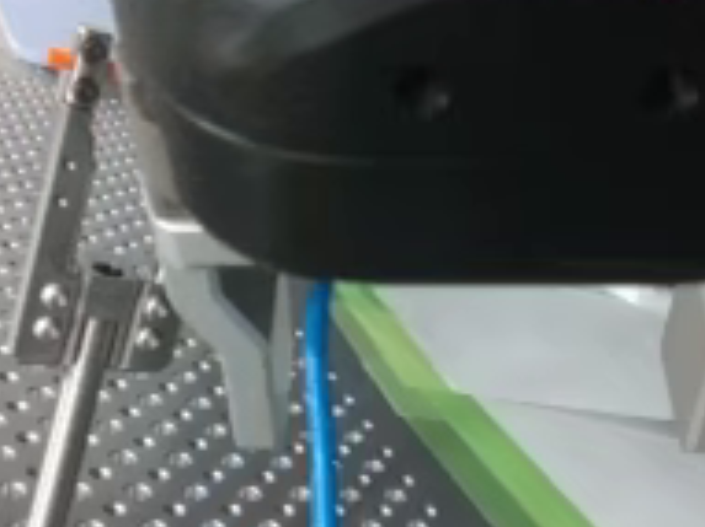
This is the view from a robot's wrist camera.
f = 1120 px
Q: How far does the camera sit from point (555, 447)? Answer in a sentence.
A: Point (555, 447) lies at roughly 50.0 cm from the camera.
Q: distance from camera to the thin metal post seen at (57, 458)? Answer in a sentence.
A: Measured from the camera, the thin metal post seen at (57, 458) is 22.8 cm away.
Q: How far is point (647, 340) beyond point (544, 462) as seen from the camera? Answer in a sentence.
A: Subtracting the depth of point (544, 462) from that of point (647, 340) gives 24.6 cm.
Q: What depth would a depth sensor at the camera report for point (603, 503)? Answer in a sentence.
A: The estimated depth of point (603, 503) from the camera is 46.5 cm.
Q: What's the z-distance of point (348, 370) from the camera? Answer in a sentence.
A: Point (348, 370) is at a depth of 50.6 cm.
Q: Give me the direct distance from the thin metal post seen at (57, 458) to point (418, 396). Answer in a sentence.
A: A string stretched from the thin metal post seen at (57, 458) to point (418, 396) would measure 29.2 cm.
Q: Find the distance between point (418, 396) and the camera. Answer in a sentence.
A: In this image, the depth of point (418, 396) is roughly 50.5 cm.
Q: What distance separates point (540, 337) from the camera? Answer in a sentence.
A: Point (540, 337) sits 65.6 cm from the camera.
